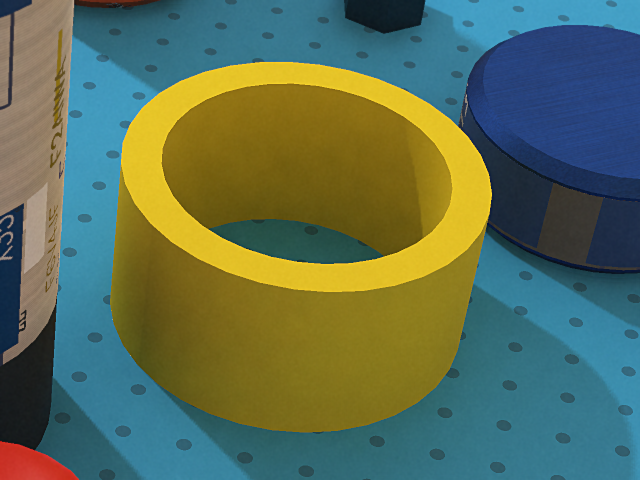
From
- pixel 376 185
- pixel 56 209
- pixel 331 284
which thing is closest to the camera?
pixel 56 209

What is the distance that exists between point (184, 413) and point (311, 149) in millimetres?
92

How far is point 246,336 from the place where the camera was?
0.484 meters

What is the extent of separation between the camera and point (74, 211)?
56.0 centimetres

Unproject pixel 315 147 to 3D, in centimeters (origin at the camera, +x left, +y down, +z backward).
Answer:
(0.1, -2.6, -55.2)

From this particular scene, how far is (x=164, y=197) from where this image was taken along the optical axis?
49.3 cm

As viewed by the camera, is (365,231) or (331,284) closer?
(331,284)

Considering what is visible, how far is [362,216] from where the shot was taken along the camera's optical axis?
0.561 meters

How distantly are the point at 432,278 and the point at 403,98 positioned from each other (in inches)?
2.87

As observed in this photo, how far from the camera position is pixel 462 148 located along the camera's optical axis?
1.724 ft

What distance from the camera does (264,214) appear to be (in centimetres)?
56.7

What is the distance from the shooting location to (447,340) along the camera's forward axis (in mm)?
513

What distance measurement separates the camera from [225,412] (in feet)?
1.648

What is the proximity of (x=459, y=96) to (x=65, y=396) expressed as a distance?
188 millimetres

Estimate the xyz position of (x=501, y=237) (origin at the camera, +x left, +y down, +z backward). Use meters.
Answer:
(-0.053, -0.001, -0.576)

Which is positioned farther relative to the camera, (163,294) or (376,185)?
(376,185)

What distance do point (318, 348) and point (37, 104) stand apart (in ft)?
0.355

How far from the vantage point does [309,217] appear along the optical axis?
0.568m

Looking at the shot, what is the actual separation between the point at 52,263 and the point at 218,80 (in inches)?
3.96

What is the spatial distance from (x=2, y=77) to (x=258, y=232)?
0.174 metres

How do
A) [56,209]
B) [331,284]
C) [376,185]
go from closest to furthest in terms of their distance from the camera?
[56,209] → [331,284] → [376,185]

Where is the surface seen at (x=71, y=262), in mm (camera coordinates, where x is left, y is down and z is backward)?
(69, 6, -543)
